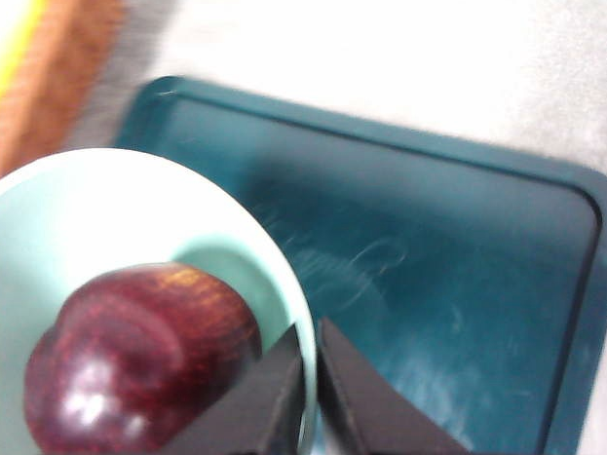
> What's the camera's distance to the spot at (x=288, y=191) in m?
0.233 metres
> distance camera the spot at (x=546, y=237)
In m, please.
0.198 metres
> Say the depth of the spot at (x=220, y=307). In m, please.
0.126 metres
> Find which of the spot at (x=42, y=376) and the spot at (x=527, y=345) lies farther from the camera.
the spot at (x=527, y=345)
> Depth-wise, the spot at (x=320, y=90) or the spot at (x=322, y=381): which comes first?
the spot at (x=322, y=381)
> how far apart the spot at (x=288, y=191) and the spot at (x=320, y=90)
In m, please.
0.060 metres
